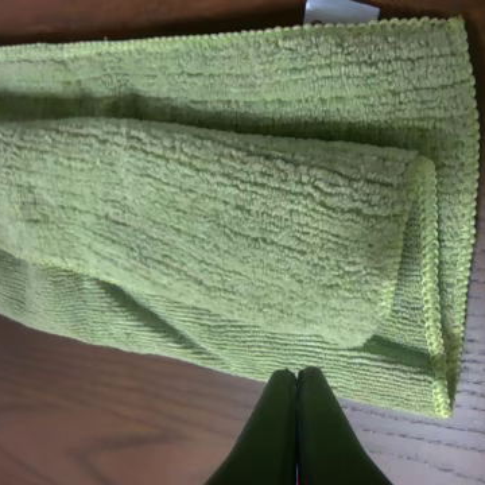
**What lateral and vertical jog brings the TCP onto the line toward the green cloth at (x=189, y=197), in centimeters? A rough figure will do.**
left by 3 cm; up by 3 cm

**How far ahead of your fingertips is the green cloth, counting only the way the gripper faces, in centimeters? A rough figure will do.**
about 6 cm

